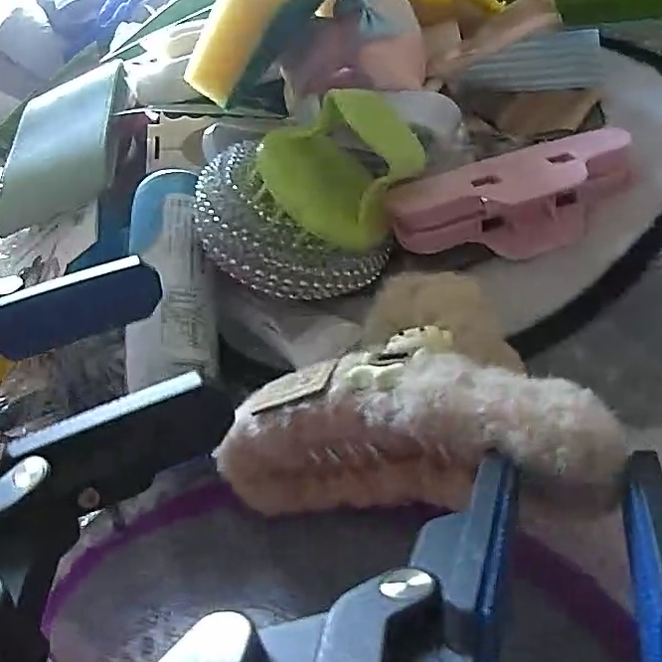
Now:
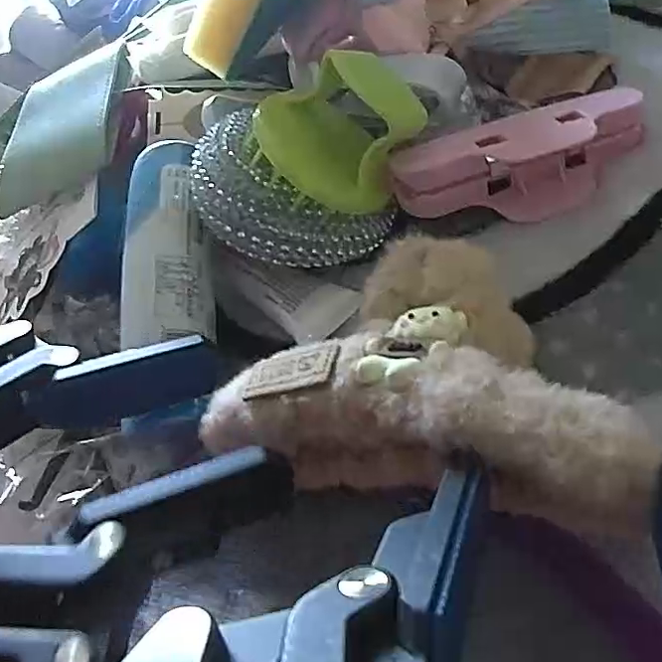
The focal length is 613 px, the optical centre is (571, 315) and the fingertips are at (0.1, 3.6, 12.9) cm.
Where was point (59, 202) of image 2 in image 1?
[58, 223]
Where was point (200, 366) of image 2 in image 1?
[210, 397]
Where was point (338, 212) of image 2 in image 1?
[339, 247]
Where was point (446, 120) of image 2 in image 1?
[441, 157]
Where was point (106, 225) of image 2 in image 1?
[108, 250]
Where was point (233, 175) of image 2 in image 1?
[237, 209]
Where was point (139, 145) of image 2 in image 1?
[139, 169]
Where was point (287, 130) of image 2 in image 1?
[290, 166]
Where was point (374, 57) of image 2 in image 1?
[373, 94]
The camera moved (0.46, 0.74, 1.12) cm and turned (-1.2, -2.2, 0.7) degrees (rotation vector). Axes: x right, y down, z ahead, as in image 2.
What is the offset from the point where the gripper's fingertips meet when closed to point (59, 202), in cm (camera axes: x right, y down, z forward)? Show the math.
Same point in image 1: (58, 223)
Lens distortion: too large to triangulate
Depth ~ 20.2 cm
Right of the camera ~ -23.3 cm
Down from the camera ~ -5.1 cm
Offset = (right, down, depth) - fingertips = (-23.3, -5.1, 20.2) - (0.1, 3.6, 12.9) = (-23.4, -8.7, 7.3) cm
Between the fingers? no
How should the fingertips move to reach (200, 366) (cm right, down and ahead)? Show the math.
Same point in image 1: (210, 397)
Lens distortion: large, but it mostly cancels out here
With the camera's turn undone = (210, 397) rotated by (1.2, 2.2, -0.7) degrees = (243, 387)
Disparity in x = 243 - 200 = 43 px
Pixels from centre = 243 - 571 = -328 px
Depth = (focal length * move right - pixels from centre * move ahead) / disparity = (613 * 0.46 - (-328) * 1.12) / 43 = (281.98 - (-367.36)) / 43 = 649.34 / 43 = 15.1 cm
Right of the camera ~ -10.6 cm
Down from the camera ~ 1.5 cm
Offset = (right, down, depth) - fingertips = (-10.6, 1.5, 15.1) - (0.1, 3.6, 12.9) = (-10.7, -2.1, 2.2) cm
Between the fingers? no
